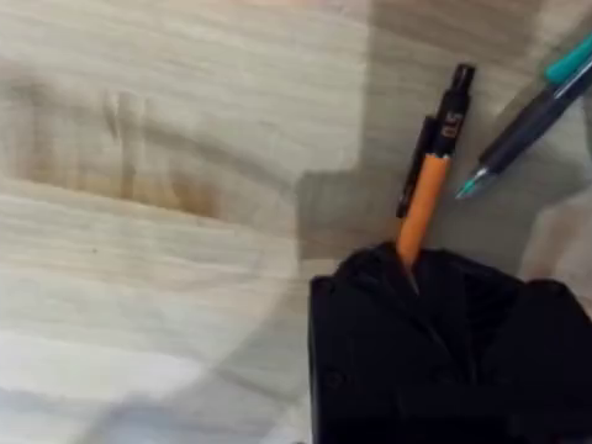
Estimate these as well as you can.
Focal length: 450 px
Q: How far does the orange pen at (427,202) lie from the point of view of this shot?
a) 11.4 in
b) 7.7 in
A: b)
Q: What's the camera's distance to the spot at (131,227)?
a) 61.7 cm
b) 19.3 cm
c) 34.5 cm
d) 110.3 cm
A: b)
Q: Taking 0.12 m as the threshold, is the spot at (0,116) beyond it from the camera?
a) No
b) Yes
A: b)
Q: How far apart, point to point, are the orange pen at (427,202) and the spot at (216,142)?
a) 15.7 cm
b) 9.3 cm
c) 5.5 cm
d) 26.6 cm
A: b)
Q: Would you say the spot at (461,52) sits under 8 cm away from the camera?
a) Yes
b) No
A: b)
